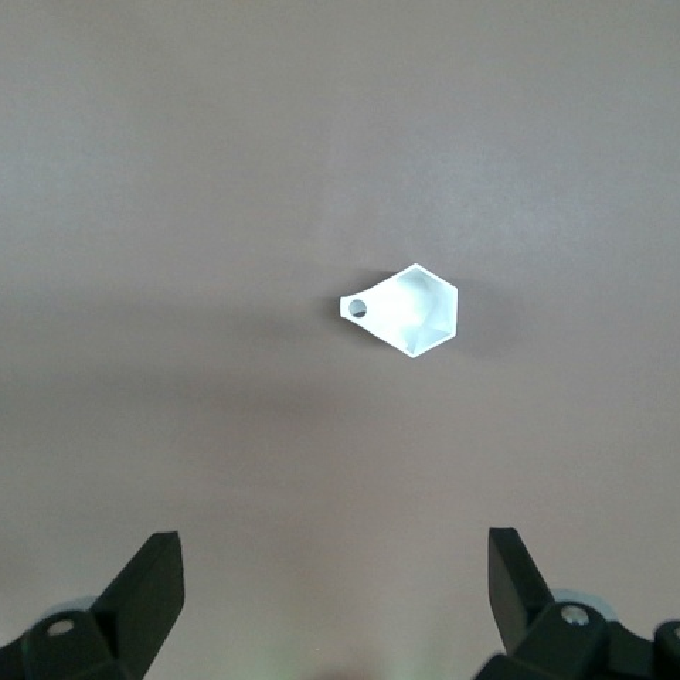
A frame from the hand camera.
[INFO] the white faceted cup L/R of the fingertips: right
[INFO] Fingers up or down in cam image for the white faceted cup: up
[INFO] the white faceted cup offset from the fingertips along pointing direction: 44cm
